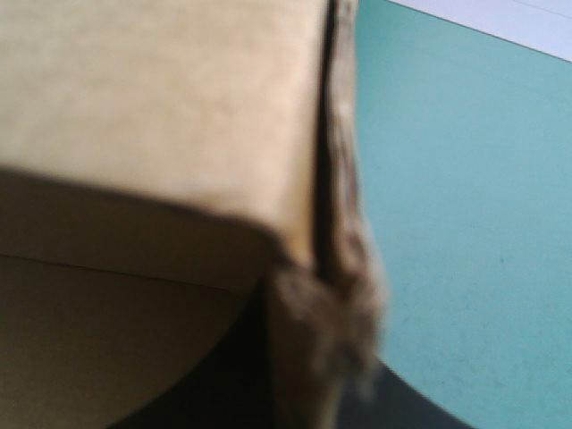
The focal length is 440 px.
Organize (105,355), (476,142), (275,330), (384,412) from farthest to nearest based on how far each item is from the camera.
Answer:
1. (476,142)
2. (105,355)
3. (275,330)
4. (384,412)

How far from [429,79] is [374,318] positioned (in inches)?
7.81

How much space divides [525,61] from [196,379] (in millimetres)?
382

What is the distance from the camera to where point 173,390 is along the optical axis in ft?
0.228

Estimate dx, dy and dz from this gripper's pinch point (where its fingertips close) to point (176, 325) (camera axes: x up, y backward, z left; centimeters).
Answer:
(-2.8, -8.1, 5.1)

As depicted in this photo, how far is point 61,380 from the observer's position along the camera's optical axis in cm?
19.1

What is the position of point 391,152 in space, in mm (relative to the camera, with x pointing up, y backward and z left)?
(28, -295, -71)

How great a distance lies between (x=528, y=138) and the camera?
1.025ft

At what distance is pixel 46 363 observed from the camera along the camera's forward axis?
193 millimetres

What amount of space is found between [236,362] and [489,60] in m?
0.356

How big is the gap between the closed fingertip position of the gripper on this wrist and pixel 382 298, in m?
0.124

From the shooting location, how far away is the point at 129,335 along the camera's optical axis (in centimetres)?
20.0

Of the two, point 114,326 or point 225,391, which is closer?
point 225,391

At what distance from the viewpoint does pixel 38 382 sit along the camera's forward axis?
190 mm

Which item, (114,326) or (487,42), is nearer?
(114,326)

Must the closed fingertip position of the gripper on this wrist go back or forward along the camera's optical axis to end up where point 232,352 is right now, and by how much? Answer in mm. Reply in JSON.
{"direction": "back", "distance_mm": 41}

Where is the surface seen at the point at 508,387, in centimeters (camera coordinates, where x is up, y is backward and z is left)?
(-9.5, -21.7, -10.9)

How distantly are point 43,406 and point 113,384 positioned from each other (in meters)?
0.029

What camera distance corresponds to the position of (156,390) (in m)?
0.193

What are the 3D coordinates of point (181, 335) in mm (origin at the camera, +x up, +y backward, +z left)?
(-65, -202, 47)

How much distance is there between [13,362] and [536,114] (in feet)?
1.166

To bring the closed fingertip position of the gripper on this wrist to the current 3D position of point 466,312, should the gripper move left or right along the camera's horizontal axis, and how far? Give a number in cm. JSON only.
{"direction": "right", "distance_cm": 9.5}

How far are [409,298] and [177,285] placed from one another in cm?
12.2

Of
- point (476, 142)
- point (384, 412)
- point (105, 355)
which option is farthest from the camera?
point (476, 142)

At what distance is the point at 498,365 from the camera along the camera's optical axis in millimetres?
223

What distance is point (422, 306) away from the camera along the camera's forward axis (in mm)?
236

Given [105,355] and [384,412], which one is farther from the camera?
[105,355]
